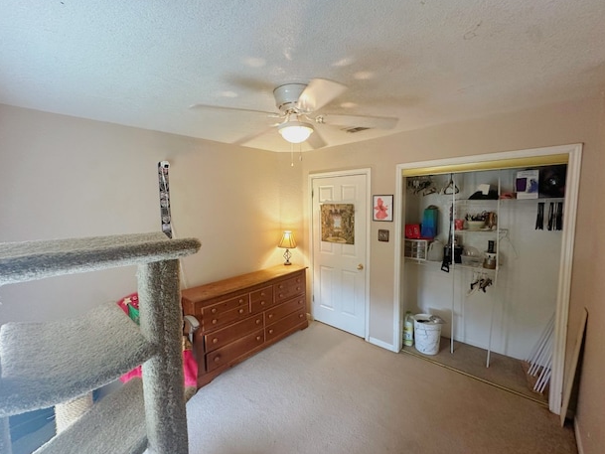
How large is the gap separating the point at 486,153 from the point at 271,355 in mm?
2871

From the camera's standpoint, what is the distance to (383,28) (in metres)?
1.11

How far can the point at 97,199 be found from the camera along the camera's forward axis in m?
2.20

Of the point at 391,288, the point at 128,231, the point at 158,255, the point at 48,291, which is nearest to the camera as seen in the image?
the point at 158,255

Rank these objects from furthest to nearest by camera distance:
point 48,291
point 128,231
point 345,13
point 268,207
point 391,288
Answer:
point 268,207 → point 391,288 → point 128,231 → point 48,291 → point 345,13

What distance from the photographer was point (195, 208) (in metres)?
2.85

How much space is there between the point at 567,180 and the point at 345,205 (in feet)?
6.42

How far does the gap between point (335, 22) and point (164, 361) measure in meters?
1.30

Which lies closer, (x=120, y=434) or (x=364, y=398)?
(x=120, y=434)

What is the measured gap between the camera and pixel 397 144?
2.85 metres

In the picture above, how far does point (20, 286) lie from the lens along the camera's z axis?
6.12 ft

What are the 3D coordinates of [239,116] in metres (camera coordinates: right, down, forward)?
(-0.50, -0.87, 2.12)

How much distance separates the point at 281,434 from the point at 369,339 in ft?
5.22

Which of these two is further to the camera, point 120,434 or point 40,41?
point 40,41

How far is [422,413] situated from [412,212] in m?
2.11

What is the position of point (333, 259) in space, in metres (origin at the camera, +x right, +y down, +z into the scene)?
(0.40, 0.43, 3.56)

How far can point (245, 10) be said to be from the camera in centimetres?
100

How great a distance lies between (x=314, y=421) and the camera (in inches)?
82.7

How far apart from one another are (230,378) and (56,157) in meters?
2.38

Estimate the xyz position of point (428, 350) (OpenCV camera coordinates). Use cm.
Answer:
(137, 134, 298)

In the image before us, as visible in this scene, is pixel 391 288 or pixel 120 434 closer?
pixel 120 434

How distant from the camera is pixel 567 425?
2.05 meters

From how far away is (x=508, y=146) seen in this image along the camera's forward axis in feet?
7.37
